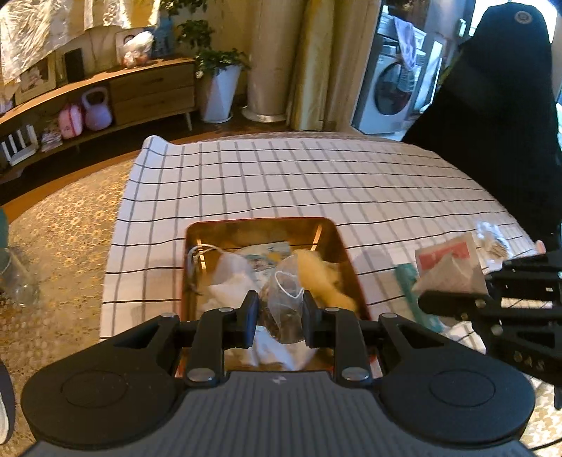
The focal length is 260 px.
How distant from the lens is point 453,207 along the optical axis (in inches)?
19.58

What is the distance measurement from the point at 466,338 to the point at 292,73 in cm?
172.5

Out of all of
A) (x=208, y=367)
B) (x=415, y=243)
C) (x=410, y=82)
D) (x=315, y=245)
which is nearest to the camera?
(x=208, y=367)

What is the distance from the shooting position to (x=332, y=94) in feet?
5.03

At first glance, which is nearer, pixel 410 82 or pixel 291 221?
pixel 291 221

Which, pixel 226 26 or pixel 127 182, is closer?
pixel 127 182

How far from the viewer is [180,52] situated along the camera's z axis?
1.35 metres

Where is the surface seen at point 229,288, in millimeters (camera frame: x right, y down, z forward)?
(-46, 53, 245)

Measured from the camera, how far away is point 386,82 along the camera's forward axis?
1589 millimetres

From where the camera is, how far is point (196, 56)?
1.26m

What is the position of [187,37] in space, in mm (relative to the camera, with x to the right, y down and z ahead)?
(-563, -1216, 1220)

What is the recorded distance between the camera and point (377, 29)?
3.779ft

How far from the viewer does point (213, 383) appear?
5.6 cm

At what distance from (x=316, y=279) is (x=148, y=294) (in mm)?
200

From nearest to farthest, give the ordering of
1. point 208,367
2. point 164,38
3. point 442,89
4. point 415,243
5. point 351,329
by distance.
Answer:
point 208,367
point 351,329
point 415,243
point 442,89
point 164,38

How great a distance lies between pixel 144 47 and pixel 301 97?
102.8 centimetres

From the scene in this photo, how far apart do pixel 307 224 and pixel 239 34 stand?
5.624 feet

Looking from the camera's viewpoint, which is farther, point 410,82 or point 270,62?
point 410,82

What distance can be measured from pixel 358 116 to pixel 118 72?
160.2cm

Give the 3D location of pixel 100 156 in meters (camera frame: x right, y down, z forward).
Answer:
(-1.082, -0.468, 1.286)

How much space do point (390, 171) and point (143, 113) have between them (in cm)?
139.8

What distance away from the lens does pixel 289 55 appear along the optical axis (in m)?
1.40

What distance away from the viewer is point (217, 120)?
1.65 meters
